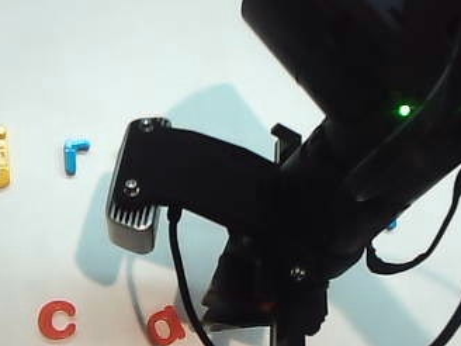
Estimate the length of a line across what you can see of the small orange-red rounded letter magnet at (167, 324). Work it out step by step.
Real span: about 2.2 cm
Edges: (149, 334), (179, 319)
Span in pixels = sqrt((179 - 149)^2 + (334 - 319)^2) = 34 px
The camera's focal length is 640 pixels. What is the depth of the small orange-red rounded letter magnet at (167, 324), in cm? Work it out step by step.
Distance from the camera = focal length * real span / span in pixels = 640 * 2.2 / 34 = 41.4 cm
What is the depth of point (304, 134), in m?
0.488
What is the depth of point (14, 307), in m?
0.395
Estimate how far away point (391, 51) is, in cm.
23.9
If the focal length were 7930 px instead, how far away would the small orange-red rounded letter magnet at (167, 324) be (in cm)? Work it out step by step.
Distance from the camera = focal length * real span / span in pixels = 7930 * 2.2 / 34 = 513.1 cm
